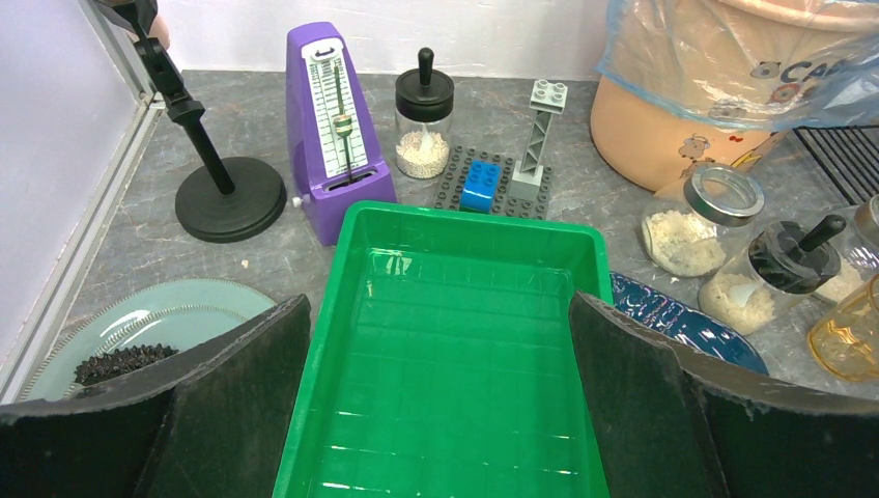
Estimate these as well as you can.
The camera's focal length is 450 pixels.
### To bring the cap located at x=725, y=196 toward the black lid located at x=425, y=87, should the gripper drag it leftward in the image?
yes

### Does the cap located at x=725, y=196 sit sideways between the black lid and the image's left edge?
no

